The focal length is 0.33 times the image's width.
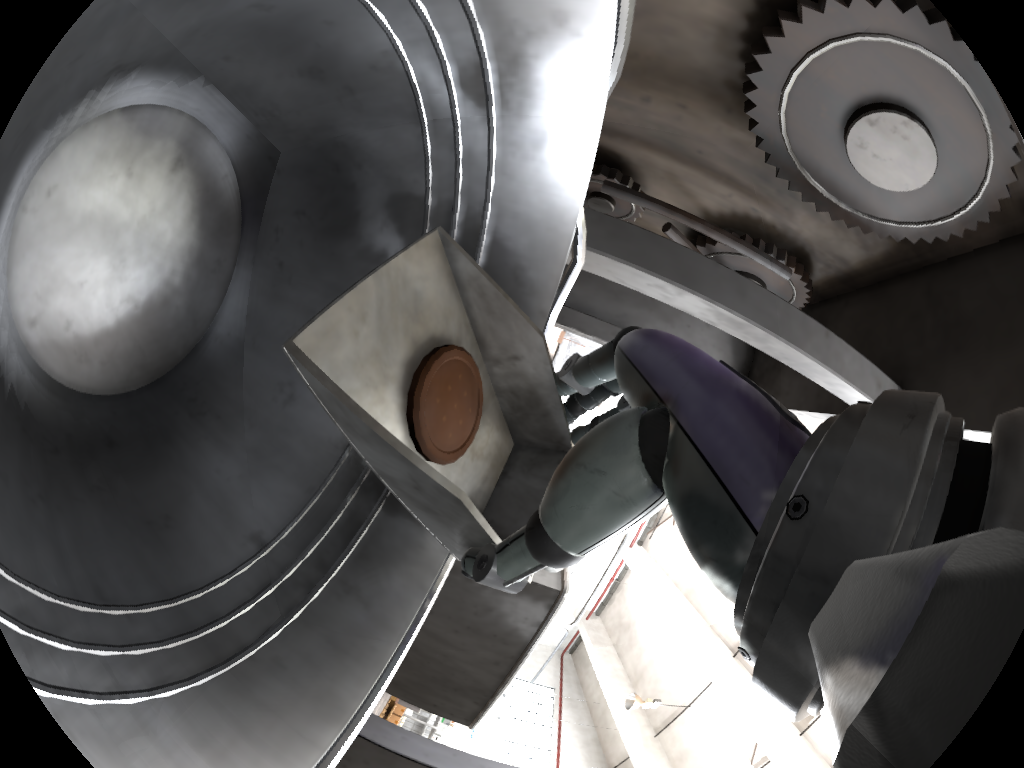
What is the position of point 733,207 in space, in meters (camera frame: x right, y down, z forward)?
(0.383, -0.305, 0.450)

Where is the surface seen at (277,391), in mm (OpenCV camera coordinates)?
(-186, 6, 227)

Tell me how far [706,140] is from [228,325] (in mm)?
617

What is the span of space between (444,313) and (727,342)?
36.20 inches

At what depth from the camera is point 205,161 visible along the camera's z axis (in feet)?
0.505

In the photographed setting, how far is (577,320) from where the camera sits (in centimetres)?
83.2

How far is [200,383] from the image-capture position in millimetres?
207

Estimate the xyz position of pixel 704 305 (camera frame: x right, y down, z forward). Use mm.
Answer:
(212, -86, 329)

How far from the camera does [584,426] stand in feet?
0.646

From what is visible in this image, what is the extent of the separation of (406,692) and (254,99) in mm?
1441

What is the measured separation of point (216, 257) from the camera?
213 millimetres

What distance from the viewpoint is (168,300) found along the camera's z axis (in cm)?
17.8

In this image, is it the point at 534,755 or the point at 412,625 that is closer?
the point at 412,625

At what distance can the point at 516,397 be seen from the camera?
0.642 feet

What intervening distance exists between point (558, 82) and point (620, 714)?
34.075 feet

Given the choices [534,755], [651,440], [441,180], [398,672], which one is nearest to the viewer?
[651,440]

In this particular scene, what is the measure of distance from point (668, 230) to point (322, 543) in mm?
597

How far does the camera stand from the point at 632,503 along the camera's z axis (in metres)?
0.077

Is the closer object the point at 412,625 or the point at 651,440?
the point at 651,440

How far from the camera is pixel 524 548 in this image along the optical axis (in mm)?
105

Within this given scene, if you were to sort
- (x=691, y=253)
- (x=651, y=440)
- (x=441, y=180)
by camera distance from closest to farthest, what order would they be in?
(x=651, y=440)
(x=441, y=180)
(x=691, y=253)

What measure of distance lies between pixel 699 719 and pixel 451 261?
9.407 metres

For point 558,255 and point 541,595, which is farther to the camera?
point 541,595
